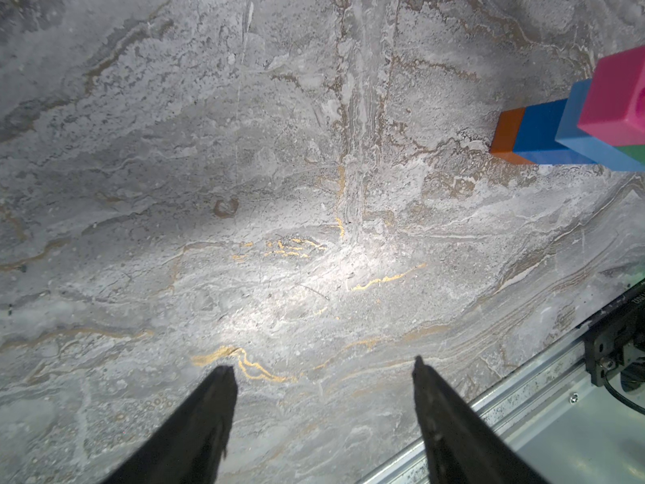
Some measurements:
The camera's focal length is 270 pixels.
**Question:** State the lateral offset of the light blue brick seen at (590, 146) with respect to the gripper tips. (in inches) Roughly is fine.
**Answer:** right: 6 inches

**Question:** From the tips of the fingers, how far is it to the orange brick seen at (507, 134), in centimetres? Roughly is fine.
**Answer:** 21 centimetres

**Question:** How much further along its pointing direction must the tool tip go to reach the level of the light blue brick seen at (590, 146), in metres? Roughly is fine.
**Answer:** 0.09 metres

